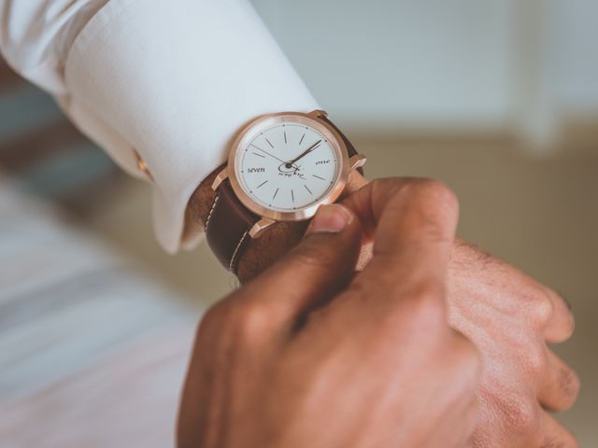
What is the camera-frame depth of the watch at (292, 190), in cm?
27.9
